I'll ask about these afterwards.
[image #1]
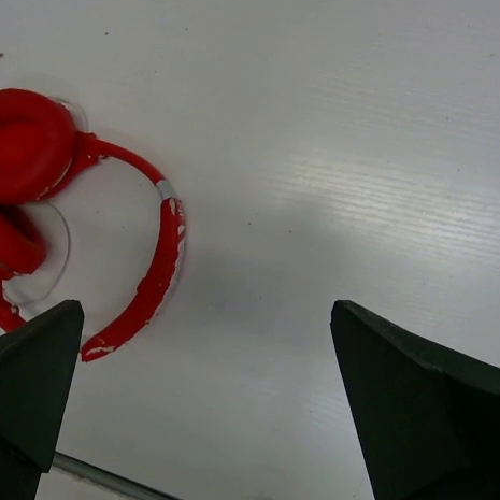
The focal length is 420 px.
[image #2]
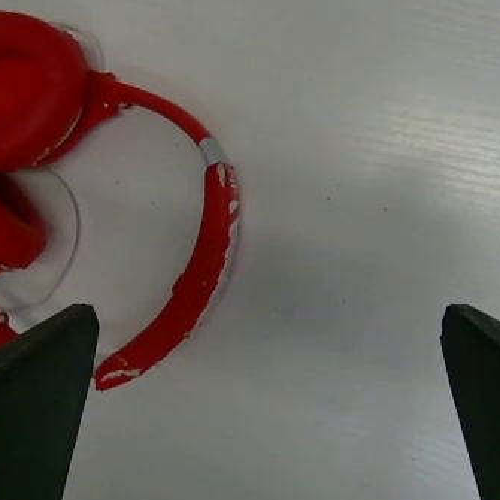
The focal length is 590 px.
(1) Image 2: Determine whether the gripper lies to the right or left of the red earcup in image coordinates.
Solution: right
